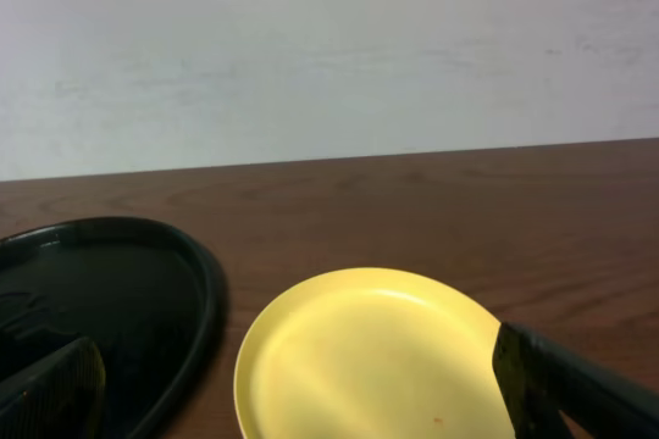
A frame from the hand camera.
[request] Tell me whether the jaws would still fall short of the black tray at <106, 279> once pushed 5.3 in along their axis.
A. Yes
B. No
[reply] A
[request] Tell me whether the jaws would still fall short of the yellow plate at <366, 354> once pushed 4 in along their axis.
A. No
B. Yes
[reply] B
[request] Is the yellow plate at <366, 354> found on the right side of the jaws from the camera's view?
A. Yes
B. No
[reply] A
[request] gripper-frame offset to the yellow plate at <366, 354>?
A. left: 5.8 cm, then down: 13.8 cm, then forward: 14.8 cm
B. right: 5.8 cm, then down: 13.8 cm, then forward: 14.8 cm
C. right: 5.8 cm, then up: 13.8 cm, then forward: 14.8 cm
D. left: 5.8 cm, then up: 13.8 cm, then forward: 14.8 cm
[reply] B
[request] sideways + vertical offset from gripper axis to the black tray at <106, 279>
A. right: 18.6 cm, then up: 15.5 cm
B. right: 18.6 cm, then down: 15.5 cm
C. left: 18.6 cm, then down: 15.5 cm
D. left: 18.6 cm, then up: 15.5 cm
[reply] C
